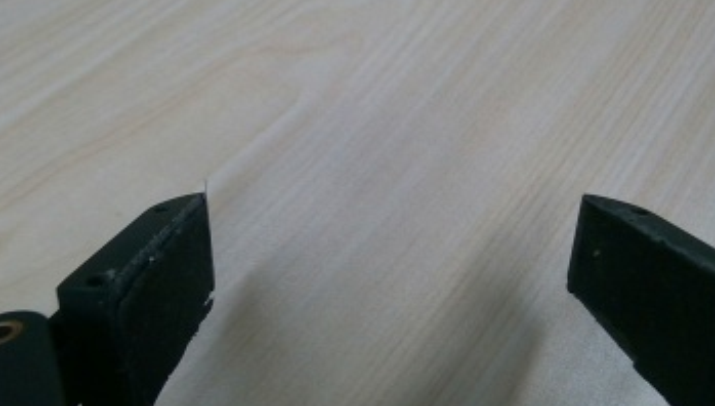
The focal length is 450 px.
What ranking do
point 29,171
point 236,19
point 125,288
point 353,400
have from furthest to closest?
point 236,19 → point 29,171 → point 353,400 → point 125,288

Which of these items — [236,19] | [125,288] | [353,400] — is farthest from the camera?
[236,19]

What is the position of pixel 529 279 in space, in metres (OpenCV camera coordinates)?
(0.044, 0.020, 0.116)

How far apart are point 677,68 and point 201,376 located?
0.170 metres

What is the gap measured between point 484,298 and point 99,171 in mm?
114

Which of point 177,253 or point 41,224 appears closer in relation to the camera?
point 177,253

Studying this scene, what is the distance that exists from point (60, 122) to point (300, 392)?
110mm

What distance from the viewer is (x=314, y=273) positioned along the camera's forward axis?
0.381ft

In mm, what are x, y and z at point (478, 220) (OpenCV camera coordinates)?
(33, 5, 122)

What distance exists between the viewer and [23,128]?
0.442ft

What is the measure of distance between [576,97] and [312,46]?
0.087 m

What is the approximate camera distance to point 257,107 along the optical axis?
13.8cm

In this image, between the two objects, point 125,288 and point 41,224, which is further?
point 41,224

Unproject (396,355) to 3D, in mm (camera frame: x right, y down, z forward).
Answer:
(9, 37, 108)

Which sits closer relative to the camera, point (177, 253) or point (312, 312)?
point (177, 253)

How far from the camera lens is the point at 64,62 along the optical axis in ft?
0.477

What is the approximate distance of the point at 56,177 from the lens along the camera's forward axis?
5.02 inches

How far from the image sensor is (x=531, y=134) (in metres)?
0.134

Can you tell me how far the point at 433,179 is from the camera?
0.128 m

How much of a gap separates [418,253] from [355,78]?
61 millimetres

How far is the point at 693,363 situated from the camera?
6.9 centimetres

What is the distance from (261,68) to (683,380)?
13.2cm

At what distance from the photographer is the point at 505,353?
0.108 m
